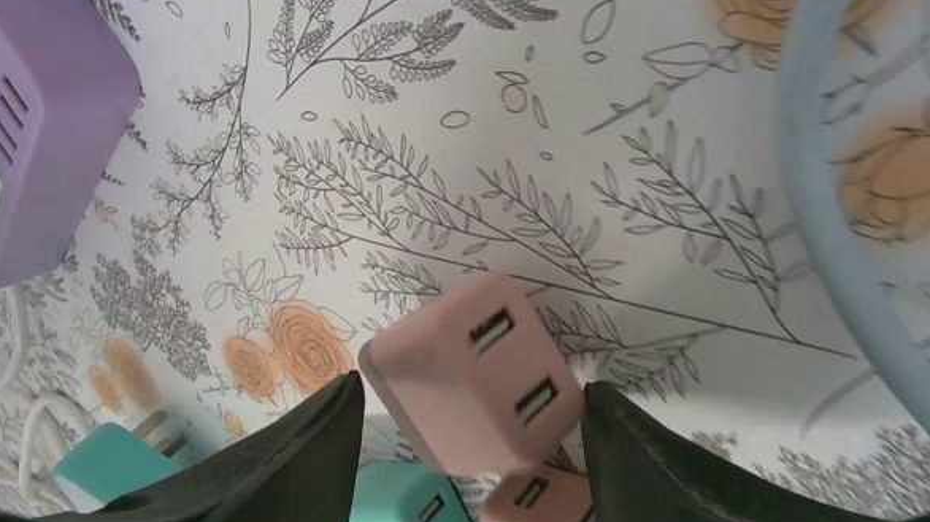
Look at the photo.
If x increases rightward in the image, is the image x of the purple power strip minus the image x of the dusty pink cube plug positive or negative? Answer: Negative.
When swapping the purple power strip and the dusty pink cube plug, which object travels toward the right of the frame: the dusty pink cube plug or the purple power strip? Answer: The purple power strip.
